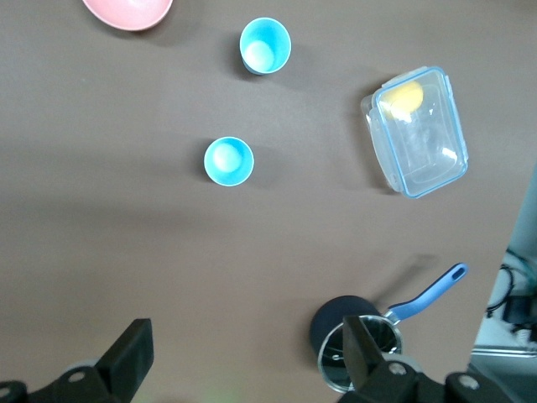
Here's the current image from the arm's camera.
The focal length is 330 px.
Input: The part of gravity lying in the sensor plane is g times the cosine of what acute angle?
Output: 75 deg.
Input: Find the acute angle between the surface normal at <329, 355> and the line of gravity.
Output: 12 deg.
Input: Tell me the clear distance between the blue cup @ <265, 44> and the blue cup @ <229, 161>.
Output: 10.2 cm.
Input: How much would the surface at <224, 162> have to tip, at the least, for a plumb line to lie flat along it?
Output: 84 deg.
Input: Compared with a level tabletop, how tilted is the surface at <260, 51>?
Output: 9 deg.
